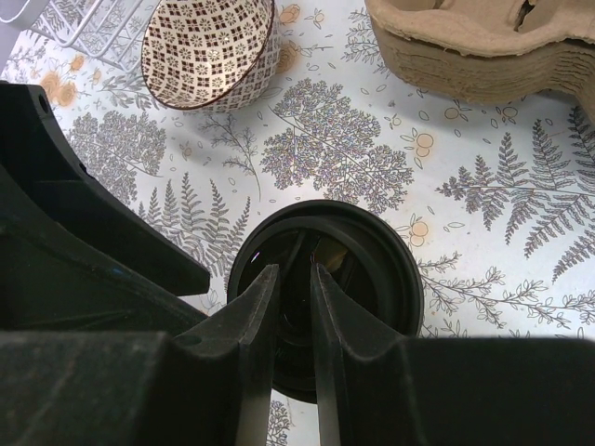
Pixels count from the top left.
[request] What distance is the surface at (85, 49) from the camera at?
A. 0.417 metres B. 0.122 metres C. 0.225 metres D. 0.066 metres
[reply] A. 0.417 metres
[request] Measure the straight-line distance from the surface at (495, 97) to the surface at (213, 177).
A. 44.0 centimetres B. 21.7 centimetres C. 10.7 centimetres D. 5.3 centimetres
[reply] B. 21.7 centimetres
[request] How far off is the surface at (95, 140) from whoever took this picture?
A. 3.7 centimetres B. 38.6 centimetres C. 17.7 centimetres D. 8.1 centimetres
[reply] B. 38.6 centimetres
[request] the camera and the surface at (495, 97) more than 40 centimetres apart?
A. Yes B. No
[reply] B. No
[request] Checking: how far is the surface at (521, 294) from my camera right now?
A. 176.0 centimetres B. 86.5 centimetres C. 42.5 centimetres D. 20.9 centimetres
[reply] D. 20.9 centimetres
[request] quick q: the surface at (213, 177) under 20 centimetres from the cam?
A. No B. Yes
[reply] A. No
